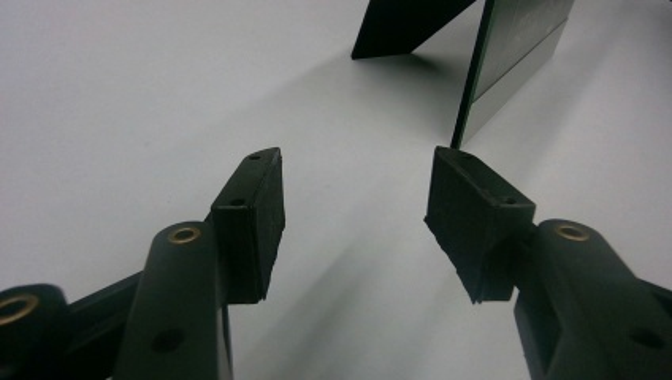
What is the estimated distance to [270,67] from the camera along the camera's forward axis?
0.703 feet

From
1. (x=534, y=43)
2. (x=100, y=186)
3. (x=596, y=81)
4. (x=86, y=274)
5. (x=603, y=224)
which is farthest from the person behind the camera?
(x=596, y=81)

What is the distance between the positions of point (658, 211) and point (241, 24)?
0.916ft

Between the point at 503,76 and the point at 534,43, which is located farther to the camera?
the point at 534,43

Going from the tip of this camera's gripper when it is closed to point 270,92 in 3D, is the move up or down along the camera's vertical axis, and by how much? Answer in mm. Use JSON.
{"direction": "up", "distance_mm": 52}

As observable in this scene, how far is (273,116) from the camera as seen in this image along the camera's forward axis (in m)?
0.188

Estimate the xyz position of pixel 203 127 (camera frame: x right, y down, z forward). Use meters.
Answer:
(-0.068, -0.032, 0.176)

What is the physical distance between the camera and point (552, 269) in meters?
0.063

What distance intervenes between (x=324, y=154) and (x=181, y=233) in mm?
108

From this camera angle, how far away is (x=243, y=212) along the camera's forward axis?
0.248 feet

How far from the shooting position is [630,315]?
0.052 metres

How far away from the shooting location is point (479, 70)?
163 mm

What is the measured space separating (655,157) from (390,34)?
18.5 centimetres

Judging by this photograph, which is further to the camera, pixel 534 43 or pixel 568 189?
pixel 534 43

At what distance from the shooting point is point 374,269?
14.2 centimetres

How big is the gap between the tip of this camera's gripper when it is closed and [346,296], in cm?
5.3

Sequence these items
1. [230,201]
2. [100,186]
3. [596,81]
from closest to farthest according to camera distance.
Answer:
[230,201], [100,186], [596,81]

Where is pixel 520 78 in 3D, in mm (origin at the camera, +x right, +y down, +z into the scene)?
(123, -75, 228)

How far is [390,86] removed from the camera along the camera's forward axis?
22.0 centimetres

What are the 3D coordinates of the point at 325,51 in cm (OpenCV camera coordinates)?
(-0.7, -9.5, 23.4)

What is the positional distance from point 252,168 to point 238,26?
0.186 metres

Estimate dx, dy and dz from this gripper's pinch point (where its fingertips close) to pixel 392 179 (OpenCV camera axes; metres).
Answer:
(0.023, -0.001, 0.065)

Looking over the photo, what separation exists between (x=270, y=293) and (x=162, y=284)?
0.072 m

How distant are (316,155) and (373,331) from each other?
8.8 centimetres

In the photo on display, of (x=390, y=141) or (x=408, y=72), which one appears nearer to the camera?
(x=390, y=141)

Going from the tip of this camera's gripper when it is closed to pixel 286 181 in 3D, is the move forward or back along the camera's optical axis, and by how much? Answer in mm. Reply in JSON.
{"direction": "forward", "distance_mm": 55}

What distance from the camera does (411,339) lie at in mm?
127
